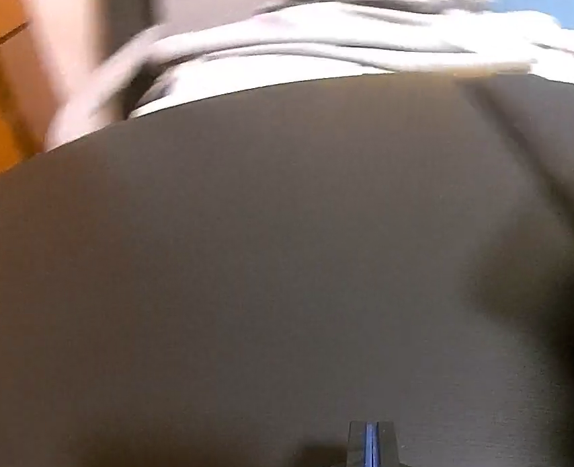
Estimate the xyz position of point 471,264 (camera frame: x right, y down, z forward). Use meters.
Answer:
(0.115, 0.017, 0.240)

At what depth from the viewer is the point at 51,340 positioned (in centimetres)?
26.3

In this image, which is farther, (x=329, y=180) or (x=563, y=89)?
(x=563, y=89)

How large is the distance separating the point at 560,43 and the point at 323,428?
0.990m

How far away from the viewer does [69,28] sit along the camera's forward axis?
1160 mm

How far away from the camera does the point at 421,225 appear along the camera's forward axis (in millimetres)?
274

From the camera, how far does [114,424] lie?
0.205 m

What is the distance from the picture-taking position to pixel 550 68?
25.85 inches

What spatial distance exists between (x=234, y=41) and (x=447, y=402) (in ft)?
2.664

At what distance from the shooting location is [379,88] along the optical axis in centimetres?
44.4

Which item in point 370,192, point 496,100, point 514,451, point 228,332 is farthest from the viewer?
point 496,100

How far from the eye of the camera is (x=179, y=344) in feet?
0.782

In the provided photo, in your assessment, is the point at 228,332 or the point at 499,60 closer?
the point at 228,332

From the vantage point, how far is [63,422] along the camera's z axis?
212 millimetres

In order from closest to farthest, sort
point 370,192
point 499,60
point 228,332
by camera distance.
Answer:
point 228,332
point 370,192
point 499,60

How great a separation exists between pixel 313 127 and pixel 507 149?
18.2 cm

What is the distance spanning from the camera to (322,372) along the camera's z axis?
0.675 ft

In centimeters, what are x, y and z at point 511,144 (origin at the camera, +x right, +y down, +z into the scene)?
(20.1, -9.2, 33.8)

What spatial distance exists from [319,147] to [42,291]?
0.880 ft

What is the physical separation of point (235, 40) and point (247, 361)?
756mm

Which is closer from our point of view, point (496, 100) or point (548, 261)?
point (548, 261)

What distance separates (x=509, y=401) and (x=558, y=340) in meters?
0.052

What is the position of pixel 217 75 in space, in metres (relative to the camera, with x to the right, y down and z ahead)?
(-0.144, -0.311, 0.765)
